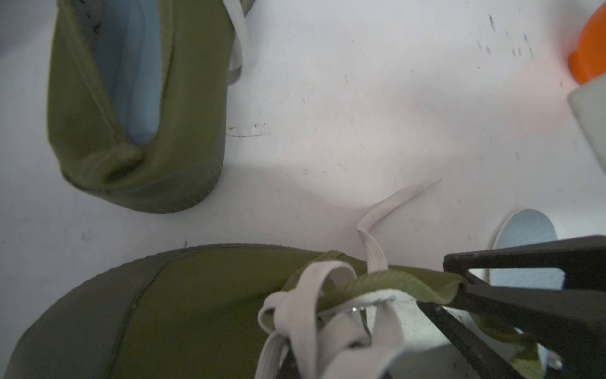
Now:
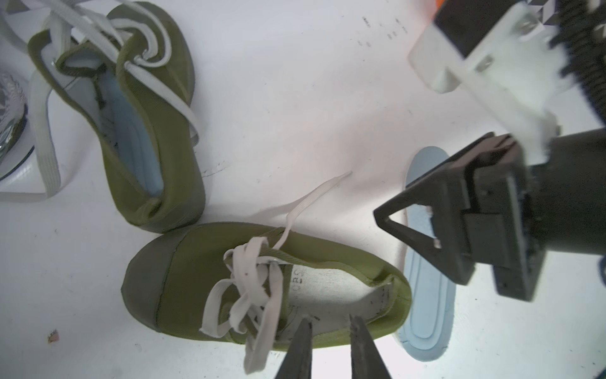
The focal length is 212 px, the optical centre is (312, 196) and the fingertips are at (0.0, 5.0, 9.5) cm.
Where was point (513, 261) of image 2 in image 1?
out of view
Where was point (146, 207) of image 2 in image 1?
[107, 160]
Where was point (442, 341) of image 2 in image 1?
out of view
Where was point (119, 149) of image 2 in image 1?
[99, 35]
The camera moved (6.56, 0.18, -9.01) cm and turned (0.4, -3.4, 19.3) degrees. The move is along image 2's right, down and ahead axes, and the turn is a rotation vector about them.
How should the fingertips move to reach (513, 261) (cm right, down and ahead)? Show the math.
Same point in image 1: out of view, so can't triangulate
Estimated depth ≈ 10.7 cm
Right of the camera ≈ 10.1 cm
Down from the camera ≈ 3.0 cm
Offset = (right, down, depth) - fingertips = (10.1, 3.0, 10.7) - (0.0, 5.0, 9.5) = (10.1, -2.0, 1.2) cm
If I closed now, would that point be between the fingertips? no
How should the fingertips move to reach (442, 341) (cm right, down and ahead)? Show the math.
Same point in image 1: out of view, so can't triangulate
Estimated depth ≈ 23.2 cm
Right of the camera ≈ 14.1 cm
Down from the camera ≈ 14.8 cm
Offset = (right, down, depth) - fingertips = (14.1, 14.8, 23.2) - (0.0, 5.0, 9.5) = (14.1, 9.8, 13.7) cm
If I closed now, would that point be between the fingertips? no
